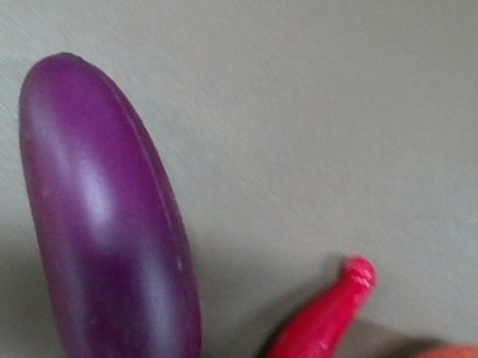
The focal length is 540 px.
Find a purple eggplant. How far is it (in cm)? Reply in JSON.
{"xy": [116, 258], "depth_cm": 12.9}
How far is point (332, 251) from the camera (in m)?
0.183
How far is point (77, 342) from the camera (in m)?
0.134
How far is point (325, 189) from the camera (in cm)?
18.3
